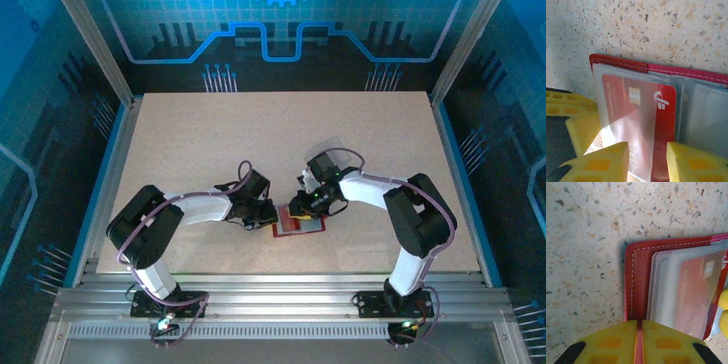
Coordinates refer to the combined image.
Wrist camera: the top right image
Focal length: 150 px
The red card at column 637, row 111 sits 1 in from the gripper's fingertips.
